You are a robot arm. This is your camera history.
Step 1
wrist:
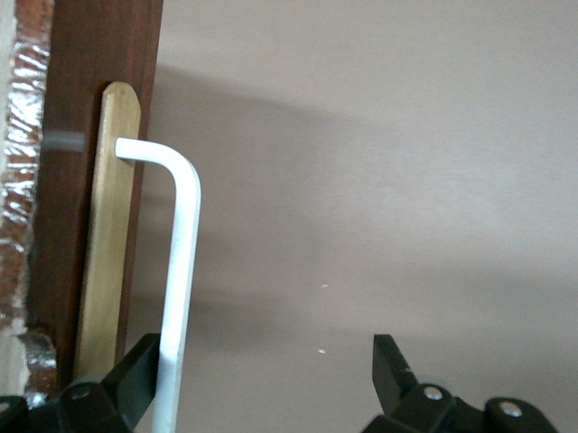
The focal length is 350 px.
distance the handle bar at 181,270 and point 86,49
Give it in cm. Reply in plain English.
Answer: I get 8.2 cm.
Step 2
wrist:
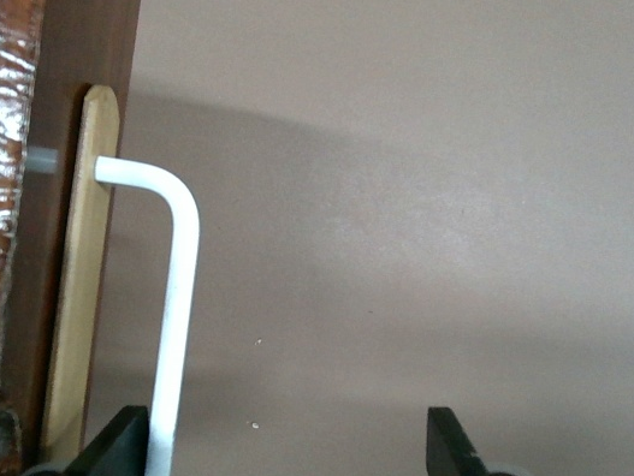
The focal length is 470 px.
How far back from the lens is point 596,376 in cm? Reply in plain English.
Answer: That's 34.4 cm.
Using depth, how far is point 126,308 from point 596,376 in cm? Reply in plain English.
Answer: roughly 33.9 cm
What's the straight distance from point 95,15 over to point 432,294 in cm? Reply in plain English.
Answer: Straight line: 25.7 cm.
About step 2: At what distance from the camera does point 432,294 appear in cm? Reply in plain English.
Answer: The camera is 32.2 cm from point 432,294.
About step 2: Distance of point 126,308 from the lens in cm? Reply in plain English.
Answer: That's 28.6 cm.
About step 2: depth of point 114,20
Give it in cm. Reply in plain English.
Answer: The camera is 15.3 cm from point 114,20.
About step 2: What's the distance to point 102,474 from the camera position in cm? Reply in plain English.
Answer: Around 11.6 cm.
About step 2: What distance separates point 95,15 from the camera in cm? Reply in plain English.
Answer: 13.6 cm.
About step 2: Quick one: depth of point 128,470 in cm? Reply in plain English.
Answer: 13.0 cm or so.
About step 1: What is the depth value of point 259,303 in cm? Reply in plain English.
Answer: 28.9 cm or so.
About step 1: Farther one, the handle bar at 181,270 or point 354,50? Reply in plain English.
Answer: Point 354,50 is the farther one.
